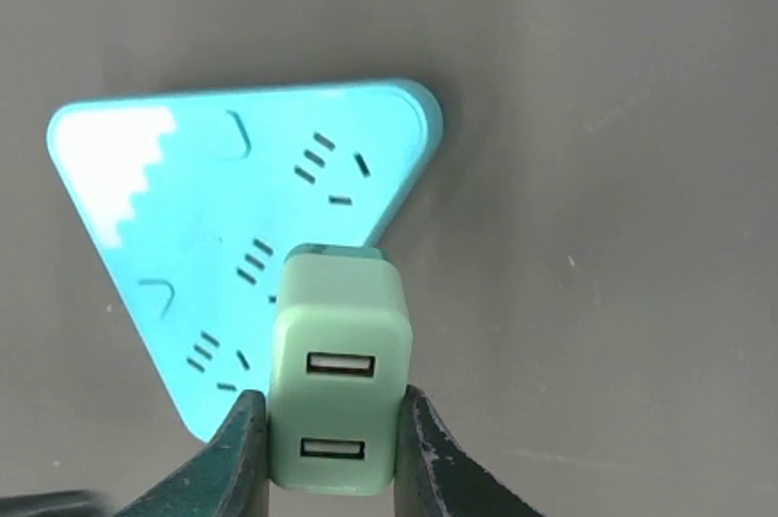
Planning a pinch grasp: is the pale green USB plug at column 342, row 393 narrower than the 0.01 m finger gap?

No.

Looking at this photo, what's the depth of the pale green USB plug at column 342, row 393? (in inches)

5.1 in.

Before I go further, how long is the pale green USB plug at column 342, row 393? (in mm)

51 mm.

